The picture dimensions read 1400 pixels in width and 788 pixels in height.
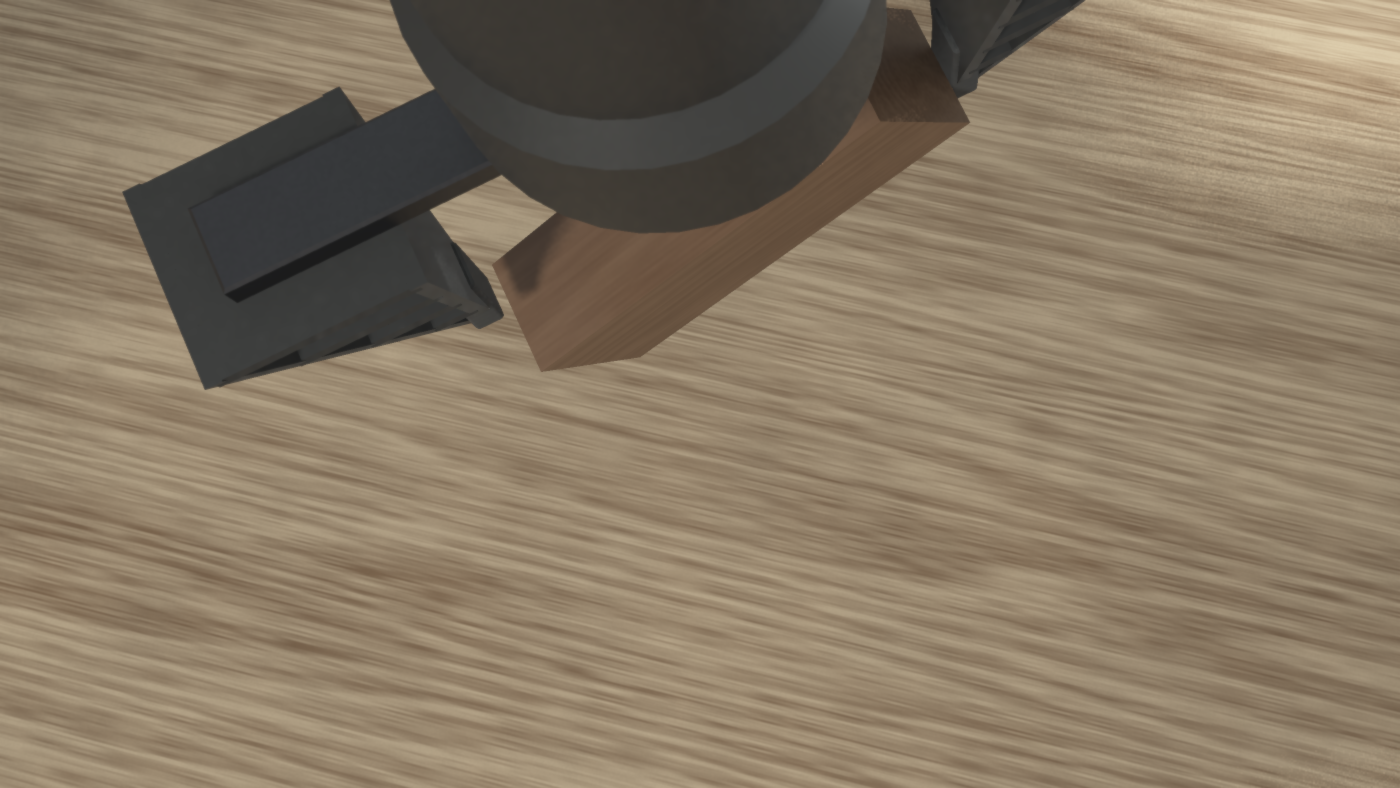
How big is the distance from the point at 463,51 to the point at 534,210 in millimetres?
451

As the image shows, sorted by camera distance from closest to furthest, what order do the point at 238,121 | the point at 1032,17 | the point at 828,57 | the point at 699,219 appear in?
the point at 828,57 < the point at 699,219 < the point at 1032,17 < the point at 238,121

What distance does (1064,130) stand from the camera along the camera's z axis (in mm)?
658

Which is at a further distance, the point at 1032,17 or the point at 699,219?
the point at 1032,17

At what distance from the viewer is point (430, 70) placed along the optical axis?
0.680 ft

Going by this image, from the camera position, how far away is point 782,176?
222 mm

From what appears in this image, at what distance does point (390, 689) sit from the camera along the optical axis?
1.774ft

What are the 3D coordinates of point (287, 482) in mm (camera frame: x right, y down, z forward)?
(-128, 27, 580)

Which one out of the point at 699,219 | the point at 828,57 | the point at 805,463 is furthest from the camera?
the point at 805,463

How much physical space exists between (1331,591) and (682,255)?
0.327 meters

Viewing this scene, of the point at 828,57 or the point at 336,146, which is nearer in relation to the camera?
the point at 828,57

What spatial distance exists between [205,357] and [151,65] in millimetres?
469

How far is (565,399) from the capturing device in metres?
0.596

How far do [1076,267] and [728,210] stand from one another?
41.8cm

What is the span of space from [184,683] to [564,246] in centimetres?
27.8

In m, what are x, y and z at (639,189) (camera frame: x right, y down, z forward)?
(-0.007, -0.023, 0.211)

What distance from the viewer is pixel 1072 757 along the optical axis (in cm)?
52.8

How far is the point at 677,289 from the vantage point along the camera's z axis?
0.316 meters

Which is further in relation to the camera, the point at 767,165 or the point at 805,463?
the point at 805,463

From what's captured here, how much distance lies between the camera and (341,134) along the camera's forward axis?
24.1 centimetres

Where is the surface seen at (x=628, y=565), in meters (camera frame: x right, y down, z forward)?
(-0.022, 0.052, 0.563)

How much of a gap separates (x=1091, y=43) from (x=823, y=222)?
0.397 meters

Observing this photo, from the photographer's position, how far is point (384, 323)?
0.857 feet
